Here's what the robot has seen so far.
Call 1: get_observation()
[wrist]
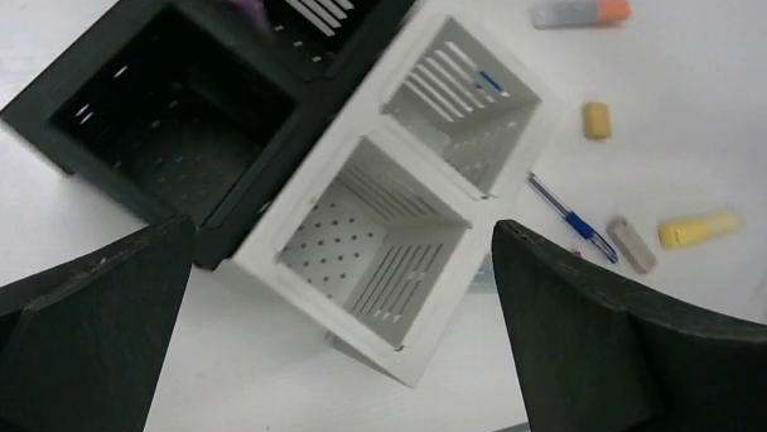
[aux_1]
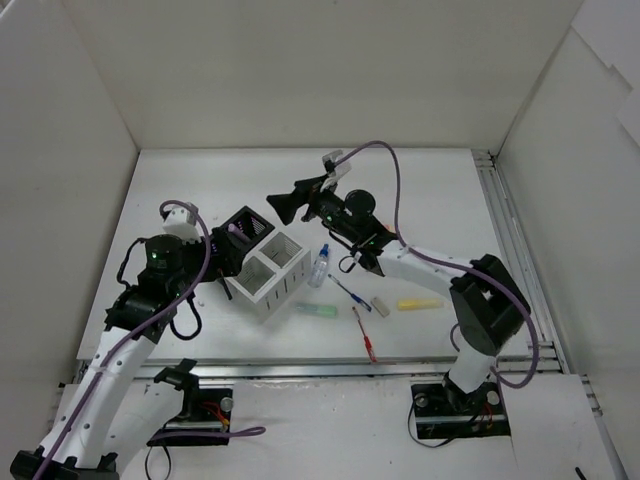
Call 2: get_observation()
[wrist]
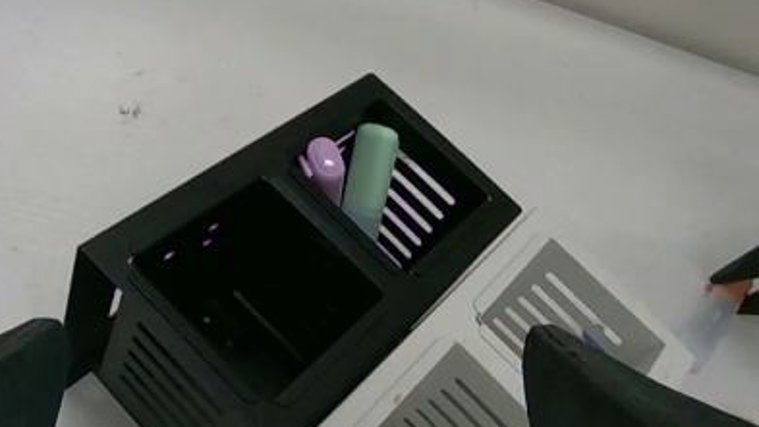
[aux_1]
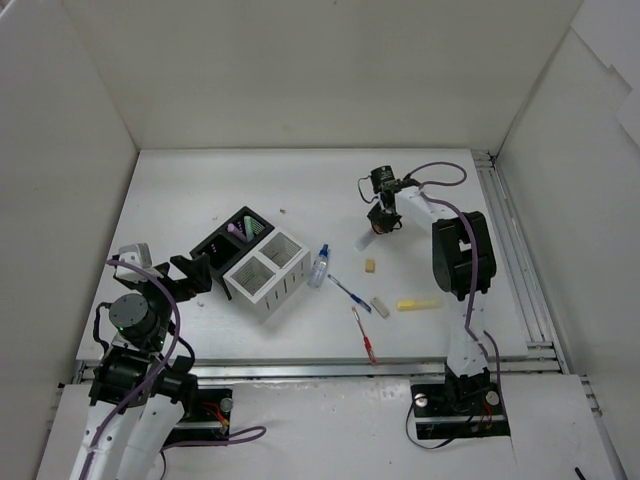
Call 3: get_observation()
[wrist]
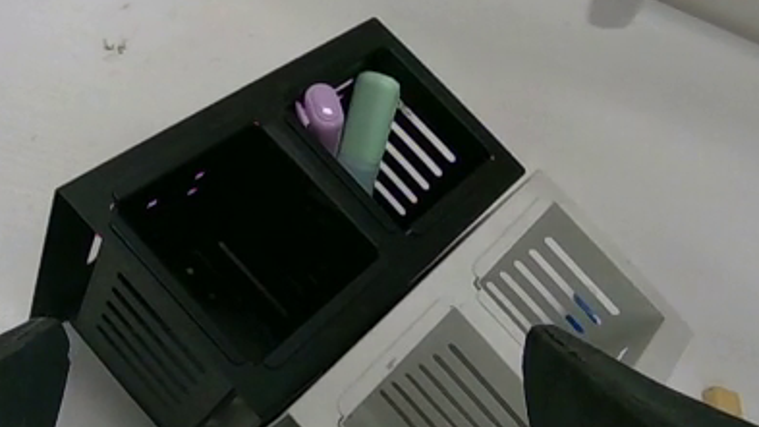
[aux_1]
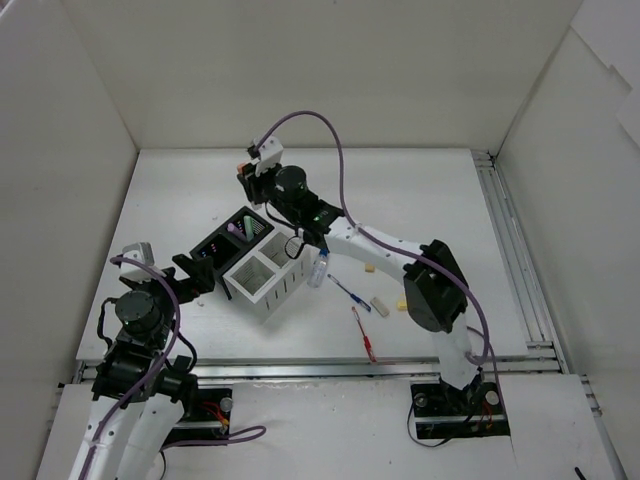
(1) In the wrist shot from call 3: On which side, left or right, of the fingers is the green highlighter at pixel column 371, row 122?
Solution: To line up with the green highlighter at pixel column 371, row 122, the gripper must shift right.
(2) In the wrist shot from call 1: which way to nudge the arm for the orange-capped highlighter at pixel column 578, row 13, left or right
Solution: For alignment with the orange-capped highlighter at pixel column 578, row 13, the direction of travel is right.
